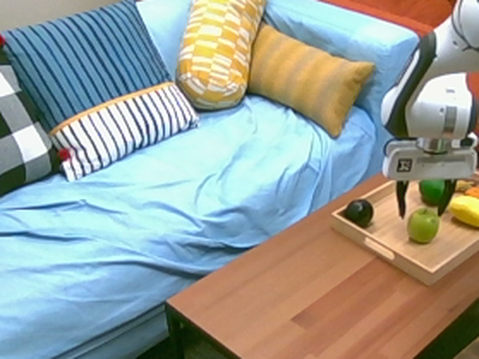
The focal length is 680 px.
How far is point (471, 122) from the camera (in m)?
1.257
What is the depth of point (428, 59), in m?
1.120
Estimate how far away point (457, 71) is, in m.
1.114
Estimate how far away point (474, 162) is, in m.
1.437
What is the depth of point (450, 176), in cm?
144.9
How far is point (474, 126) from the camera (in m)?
1.263
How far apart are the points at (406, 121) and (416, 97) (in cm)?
6.3
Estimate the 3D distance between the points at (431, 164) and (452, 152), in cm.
4.8
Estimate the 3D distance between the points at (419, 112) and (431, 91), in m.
0.053
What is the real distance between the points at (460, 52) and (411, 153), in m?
0.350
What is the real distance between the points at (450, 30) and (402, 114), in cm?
18.8
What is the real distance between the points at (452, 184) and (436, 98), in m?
0.272
